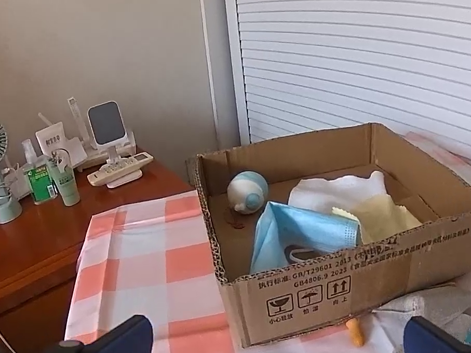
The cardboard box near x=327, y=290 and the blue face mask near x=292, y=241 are 8.6 centimeters apart.
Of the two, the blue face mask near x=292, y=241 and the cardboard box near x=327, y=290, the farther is the blue face mask.
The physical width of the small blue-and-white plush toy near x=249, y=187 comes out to 4.5 centimeters.
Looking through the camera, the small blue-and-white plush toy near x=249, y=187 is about 41.6 centimeters away.
